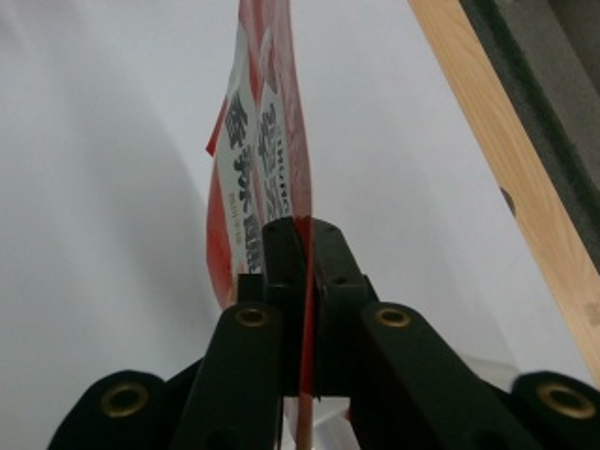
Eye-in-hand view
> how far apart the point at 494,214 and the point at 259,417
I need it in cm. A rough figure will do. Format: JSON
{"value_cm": 42}
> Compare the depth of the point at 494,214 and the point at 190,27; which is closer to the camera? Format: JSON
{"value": "point at 190,27"}
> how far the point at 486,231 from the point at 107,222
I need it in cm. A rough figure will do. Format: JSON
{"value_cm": 35}
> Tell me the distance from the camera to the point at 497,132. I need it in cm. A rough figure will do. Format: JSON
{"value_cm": 47}
